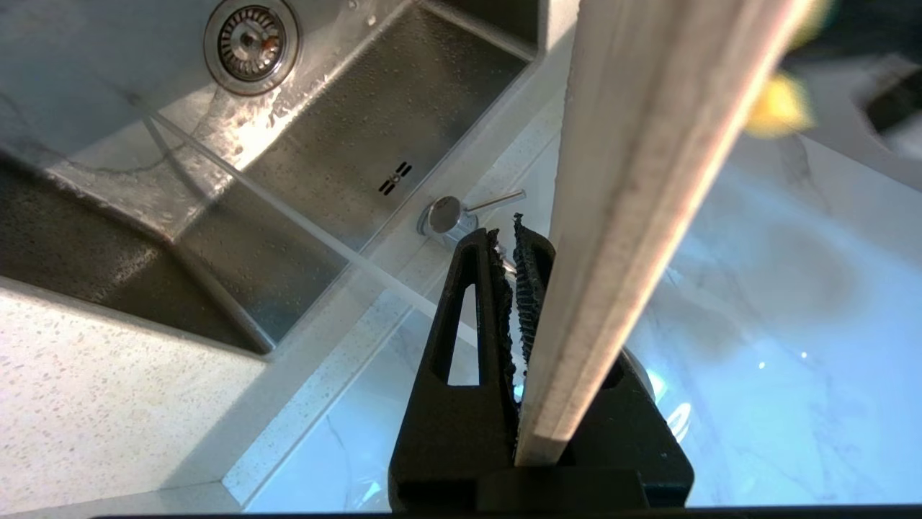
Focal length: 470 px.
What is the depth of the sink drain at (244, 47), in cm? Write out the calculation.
Physical size ≈ 10.6 cm
Edge pixels: (204, 47), (297, 47)
Apparent size = 297 − 204 = 93 px
Distance = focal length × physical size / apparent size = 470 × 10.6 / 93 = 53.6 cm
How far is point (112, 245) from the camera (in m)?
0.429
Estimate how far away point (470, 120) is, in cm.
58.9
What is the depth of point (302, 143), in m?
0.590
